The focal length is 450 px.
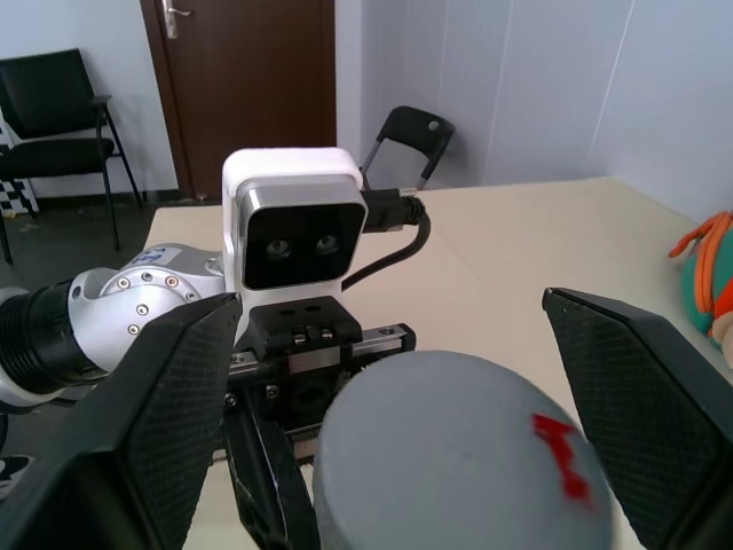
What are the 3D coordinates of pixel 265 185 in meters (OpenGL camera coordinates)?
(-0.030, 0.028, -0.142)

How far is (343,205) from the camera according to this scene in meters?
0.15

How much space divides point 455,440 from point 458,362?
0.02 metres

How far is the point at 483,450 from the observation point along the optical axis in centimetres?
7.0

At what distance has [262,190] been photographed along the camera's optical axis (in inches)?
5.51

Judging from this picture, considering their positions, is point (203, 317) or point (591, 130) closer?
point (203, 317)

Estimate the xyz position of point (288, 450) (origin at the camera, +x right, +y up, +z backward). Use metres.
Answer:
(-0.022, -0.054, -0.136)

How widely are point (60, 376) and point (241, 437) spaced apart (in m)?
0.14

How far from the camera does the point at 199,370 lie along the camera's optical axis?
0.08 metres

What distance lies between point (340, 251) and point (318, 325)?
0.093 feet

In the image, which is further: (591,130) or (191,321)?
(591,130)

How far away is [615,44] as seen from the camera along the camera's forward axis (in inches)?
32.12

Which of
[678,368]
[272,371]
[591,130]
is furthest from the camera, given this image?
[591,130]

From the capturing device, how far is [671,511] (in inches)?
2.47

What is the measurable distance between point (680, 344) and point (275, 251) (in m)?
0.12

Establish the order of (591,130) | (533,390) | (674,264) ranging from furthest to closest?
(591,130)
(674,264)
(533,390)

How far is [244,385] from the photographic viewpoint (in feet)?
0.50

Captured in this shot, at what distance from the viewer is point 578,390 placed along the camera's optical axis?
8.7cm

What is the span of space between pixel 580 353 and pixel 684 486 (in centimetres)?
3.0

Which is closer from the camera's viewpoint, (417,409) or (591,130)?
(417,409)

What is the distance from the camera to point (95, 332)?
0.22m

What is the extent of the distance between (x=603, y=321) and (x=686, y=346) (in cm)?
1.3

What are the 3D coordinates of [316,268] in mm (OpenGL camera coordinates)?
(-17, 2, -170)
